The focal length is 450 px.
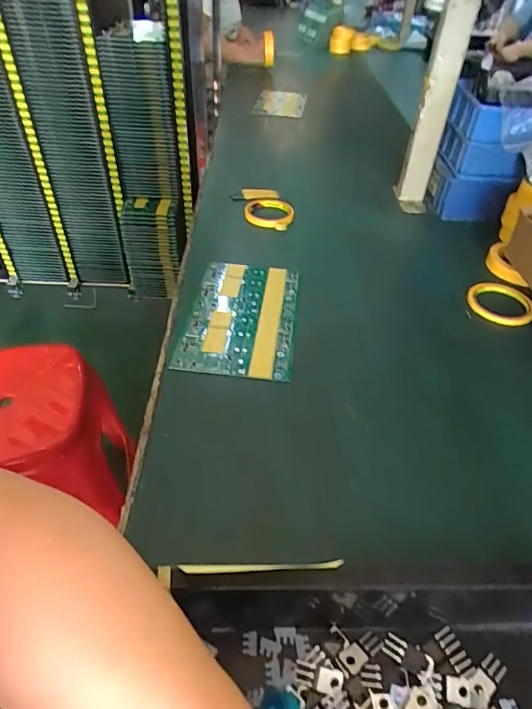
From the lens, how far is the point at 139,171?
124.5 cm

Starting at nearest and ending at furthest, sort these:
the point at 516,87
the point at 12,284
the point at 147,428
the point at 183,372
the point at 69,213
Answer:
1. the point at 147,428
2. the point at 183,372
3. the point at 516,87
4. the point at 69,213
5. the point at 12,284

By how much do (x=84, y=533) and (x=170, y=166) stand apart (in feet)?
3.97

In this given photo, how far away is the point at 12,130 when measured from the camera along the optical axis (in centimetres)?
116.8

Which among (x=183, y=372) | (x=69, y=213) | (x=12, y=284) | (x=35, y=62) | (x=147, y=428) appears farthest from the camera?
(x=12, y=284)

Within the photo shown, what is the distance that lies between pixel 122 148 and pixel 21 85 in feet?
0.85

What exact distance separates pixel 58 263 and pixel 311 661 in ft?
4.50

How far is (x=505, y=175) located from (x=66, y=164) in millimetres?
1075

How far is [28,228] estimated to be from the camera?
4.342ft

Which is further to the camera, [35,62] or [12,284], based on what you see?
[12,284]

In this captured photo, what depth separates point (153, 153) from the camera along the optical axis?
123.9 centimetres

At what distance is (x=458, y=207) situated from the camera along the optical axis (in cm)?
88.4

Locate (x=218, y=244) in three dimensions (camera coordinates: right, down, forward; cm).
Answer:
(-11.3, -26.3, 107.1)

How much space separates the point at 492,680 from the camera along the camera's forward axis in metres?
0.32

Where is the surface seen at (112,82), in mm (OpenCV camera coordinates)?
(-368, -652, 1075)

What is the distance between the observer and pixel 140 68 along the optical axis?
1.03m

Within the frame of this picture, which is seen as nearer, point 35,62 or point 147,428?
point 147,428

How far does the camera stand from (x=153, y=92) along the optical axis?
3.702 ft

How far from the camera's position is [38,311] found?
5.735 ft

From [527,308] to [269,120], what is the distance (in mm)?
1054

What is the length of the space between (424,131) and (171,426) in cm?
74.8

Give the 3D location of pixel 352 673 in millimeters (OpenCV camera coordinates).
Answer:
(62, 227, 320)

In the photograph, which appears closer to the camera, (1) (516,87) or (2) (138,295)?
(1) (516,87)
